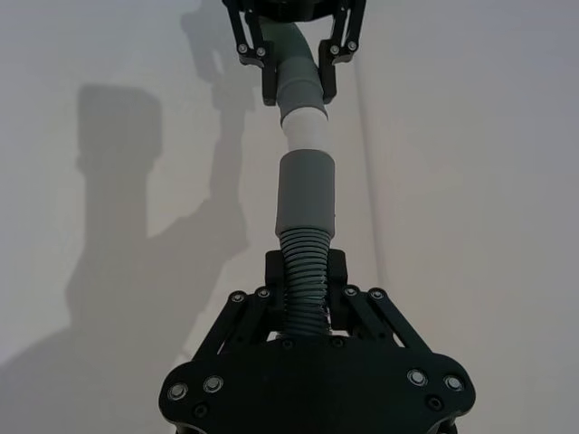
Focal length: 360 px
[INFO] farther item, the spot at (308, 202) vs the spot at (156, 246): the spot at (156, 246)
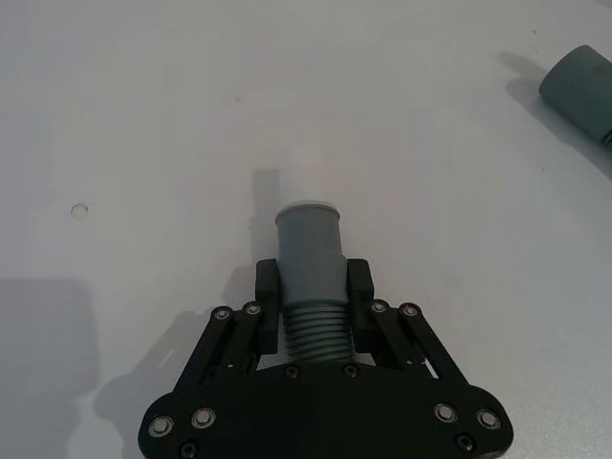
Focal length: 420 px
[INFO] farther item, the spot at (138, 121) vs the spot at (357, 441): the spot at (138, 121)
